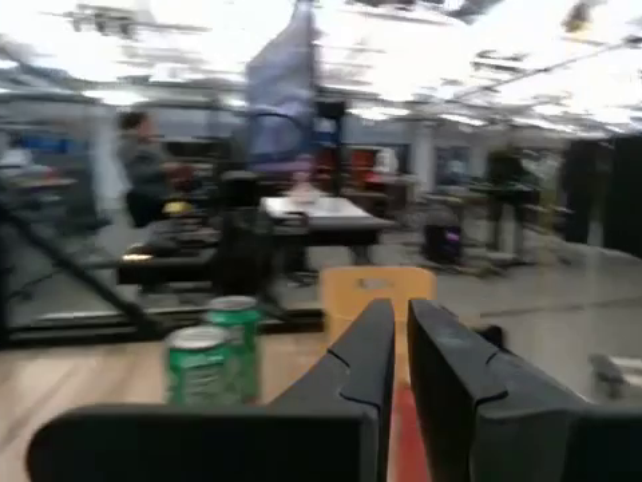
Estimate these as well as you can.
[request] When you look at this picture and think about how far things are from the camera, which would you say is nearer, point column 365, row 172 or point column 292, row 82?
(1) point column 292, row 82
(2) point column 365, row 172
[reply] 1
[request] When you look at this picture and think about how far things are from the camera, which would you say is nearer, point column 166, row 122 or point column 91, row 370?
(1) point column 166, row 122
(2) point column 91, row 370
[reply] 2
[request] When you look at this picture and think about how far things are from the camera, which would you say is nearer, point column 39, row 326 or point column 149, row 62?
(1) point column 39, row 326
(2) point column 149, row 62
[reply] 1
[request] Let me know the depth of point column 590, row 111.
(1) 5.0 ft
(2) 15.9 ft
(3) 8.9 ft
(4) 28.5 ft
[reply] 2
